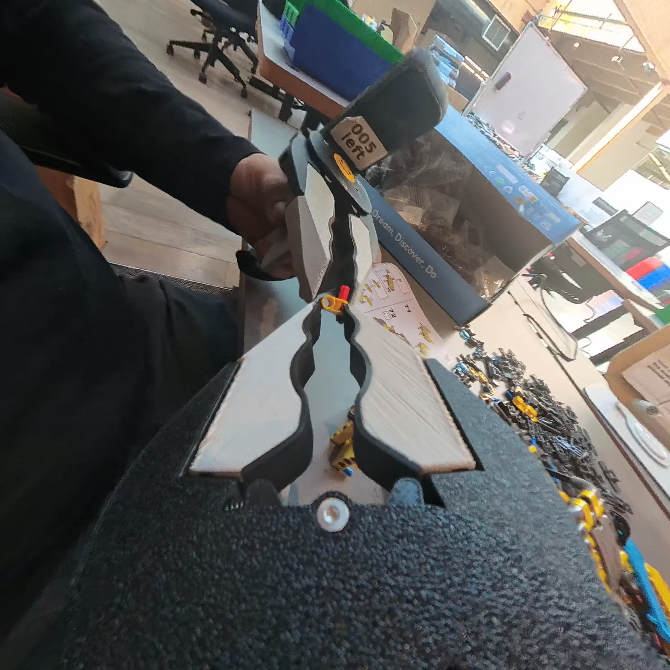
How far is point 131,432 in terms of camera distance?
210 mm

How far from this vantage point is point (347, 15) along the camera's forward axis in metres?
0.582

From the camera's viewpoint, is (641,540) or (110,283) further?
(641,540)

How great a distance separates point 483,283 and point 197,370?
15.91 inches

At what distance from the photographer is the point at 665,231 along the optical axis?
4344 millimetres

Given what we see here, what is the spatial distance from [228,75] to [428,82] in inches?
147.90

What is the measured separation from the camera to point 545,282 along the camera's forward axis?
2.166 meters

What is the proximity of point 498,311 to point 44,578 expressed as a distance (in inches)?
25.36

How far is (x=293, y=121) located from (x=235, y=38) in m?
0.947

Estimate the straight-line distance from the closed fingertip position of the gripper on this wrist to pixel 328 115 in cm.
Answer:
67.3

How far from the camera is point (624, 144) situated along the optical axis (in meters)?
4.832

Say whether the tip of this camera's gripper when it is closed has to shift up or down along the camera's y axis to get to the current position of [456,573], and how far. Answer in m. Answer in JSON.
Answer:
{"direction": "down", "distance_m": 0.052}

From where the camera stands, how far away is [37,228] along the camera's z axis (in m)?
0.149

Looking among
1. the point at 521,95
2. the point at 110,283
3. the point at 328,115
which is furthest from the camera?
the point at 521,95

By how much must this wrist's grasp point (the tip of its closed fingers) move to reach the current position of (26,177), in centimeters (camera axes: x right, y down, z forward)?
(-17.5, -7.6, 0.7)

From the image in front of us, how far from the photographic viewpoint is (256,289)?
0.913 ft

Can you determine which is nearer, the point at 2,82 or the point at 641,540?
the point at 2,82

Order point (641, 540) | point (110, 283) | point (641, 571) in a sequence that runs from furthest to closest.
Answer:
point (641, 540)
point (641, 571)
point (110, 283)

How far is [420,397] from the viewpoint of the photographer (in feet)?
0.269

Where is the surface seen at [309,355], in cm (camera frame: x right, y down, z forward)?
(-0.9, 0.7, 10.3)

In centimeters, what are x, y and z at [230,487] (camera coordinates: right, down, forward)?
(-2.2, 3.2, 6.0)

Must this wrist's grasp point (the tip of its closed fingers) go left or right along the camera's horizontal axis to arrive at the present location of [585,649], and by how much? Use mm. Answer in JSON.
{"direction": "right", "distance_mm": 34}

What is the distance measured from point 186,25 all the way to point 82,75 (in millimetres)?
4633

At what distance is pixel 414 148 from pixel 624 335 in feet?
11.468

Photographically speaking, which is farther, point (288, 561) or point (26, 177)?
point (26, 177)

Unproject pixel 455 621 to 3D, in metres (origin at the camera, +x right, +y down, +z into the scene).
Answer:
(0.017, 0.041, 0.040)

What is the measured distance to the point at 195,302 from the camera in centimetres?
35.0
